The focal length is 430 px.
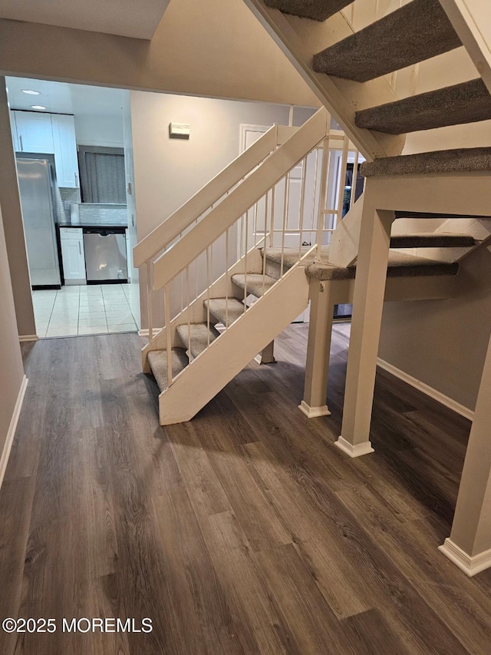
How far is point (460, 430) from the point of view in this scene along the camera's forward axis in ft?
8.56

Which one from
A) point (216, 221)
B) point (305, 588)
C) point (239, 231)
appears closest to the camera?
point (305, 588)

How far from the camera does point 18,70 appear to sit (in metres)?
2.61

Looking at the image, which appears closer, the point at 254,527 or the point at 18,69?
the point at 254,527

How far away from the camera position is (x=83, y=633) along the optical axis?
4.38ft

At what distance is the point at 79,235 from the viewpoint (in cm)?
627

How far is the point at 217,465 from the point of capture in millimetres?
2191

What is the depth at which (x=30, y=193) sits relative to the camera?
564 cm

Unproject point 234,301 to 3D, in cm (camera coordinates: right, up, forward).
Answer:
(-8, 20, 325)

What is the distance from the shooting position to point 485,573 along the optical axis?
1.59 metres

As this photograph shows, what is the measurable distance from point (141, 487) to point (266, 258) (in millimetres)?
1818

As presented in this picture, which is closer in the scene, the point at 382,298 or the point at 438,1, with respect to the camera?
the point at 438,1

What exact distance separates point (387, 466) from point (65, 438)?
175 cm

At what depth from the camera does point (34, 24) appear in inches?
102

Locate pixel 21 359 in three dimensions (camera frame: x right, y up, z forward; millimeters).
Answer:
(-1606, -231, 3057)

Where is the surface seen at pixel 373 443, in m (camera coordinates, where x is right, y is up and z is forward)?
(0.72, -0.66, 2.42)

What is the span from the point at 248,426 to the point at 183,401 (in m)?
0.42

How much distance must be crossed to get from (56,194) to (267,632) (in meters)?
6.26

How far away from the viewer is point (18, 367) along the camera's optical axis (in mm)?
2885

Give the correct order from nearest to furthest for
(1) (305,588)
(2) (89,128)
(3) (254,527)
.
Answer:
(1) (305,588)
(3) (254,527)
(2) (89,128)

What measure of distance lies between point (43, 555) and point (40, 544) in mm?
63

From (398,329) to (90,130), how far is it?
5471 millimetres

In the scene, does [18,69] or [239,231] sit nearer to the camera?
[18,69]
